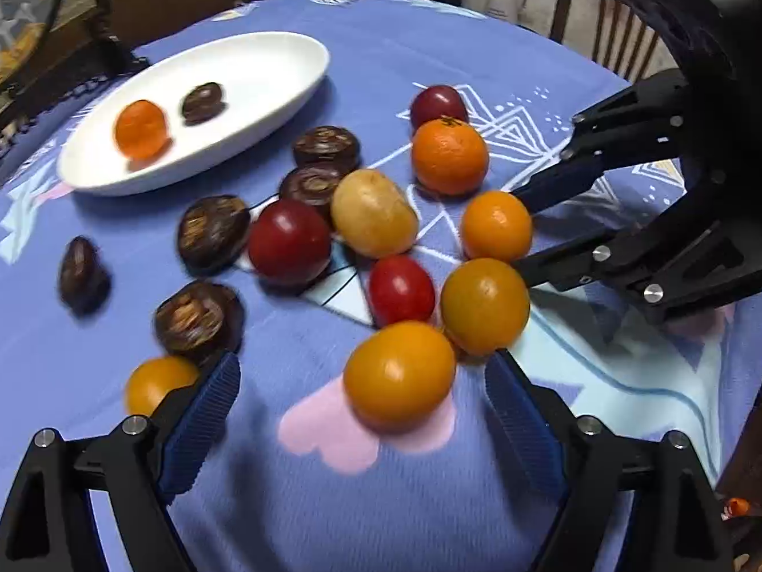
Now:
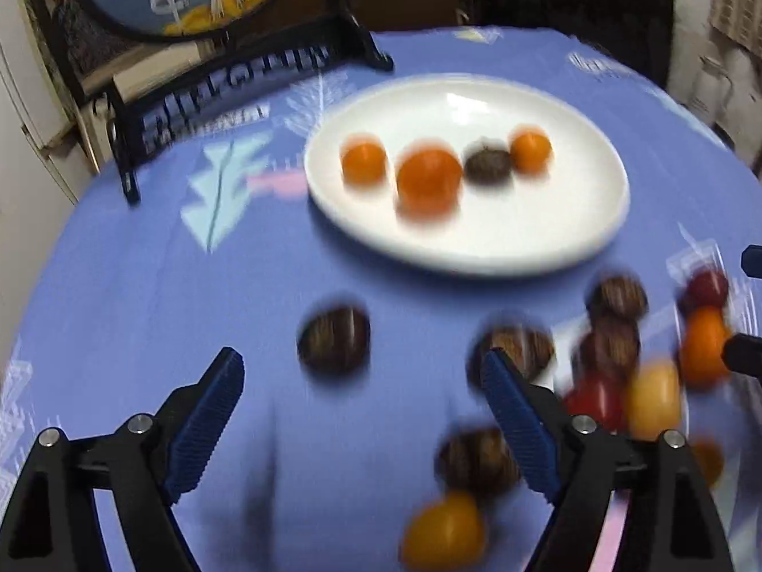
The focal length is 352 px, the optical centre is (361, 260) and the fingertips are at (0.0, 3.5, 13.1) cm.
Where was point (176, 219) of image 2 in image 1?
out of view
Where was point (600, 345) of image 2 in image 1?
[292, 184]
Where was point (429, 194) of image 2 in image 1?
[145, 139]
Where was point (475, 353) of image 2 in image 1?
[179, 235]
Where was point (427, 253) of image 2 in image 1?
[145, 178]
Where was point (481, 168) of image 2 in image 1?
[195, 104]
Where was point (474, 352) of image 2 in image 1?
[178, 234]
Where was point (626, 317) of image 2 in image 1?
[333, 157]
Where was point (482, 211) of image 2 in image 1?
[197, 134]
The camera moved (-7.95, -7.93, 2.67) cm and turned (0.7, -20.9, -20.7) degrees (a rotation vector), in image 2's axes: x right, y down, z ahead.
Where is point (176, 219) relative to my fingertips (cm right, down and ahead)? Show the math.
Same point in image 1: out of view, so can't triangulate
Depth by eye: about 29.4 cm
Right of the camera: about -17.2 cm
Down from the camera: about -3.8 cm
From the fingertips = (right, down, depth) - fingertips = (-17.2, -3.8, 29.4) - (0.0, 3.5, 13.1) = (-17.2, -7.3, 16.3) cm
Would closing now pinch that exact spot? no
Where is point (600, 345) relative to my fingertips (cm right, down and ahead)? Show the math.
Same point in image 1: (292, 184)
Lens distortion: too large to triangulate
Depth by eye: about 14.8 cm
Right of the camera: about 12.4 cm
Down from the camera: about 4.4 cm
From the fingertips = (right, down, depth) - fingertips = (12.4, 4.4, 14.8) - (0.0, 3.5, 13.1) = (12.4, 0.9, 1.7) cm
Would closing now pinch that exact spot? no
